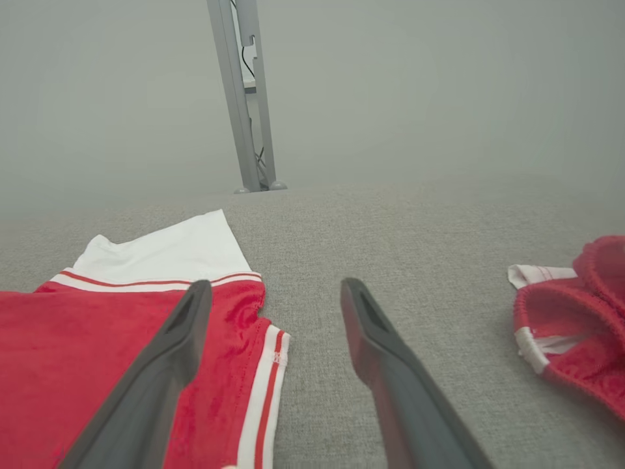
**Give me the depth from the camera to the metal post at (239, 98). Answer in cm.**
Depth: 59.6 centimeters.

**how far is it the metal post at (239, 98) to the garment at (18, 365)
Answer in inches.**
The distance is about 21.3 inches.

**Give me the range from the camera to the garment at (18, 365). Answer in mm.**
Somewhere near 169 millimeters.

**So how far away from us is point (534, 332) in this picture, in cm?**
Looks like 18.3 centimeters.

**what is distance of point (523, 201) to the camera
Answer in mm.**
The depth is 332 millimeters.

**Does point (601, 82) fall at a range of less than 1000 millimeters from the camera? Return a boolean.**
True

